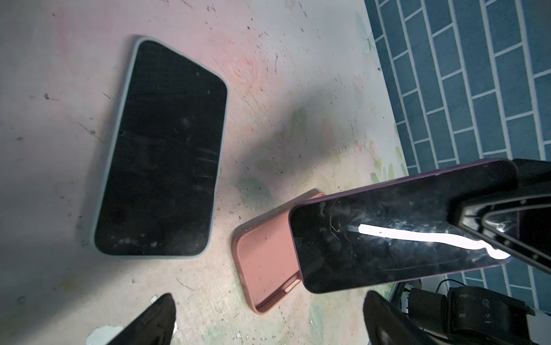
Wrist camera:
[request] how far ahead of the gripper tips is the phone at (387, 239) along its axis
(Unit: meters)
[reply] Around 0.038 m forward.
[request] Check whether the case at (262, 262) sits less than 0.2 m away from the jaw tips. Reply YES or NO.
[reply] YES
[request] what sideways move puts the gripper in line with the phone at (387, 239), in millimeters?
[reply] Around 81 mm right.
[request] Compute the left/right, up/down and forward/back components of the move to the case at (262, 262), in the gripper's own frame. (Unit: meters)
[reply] You'd move 0.004 m left, 0.062 m down and 0.082 m forward.
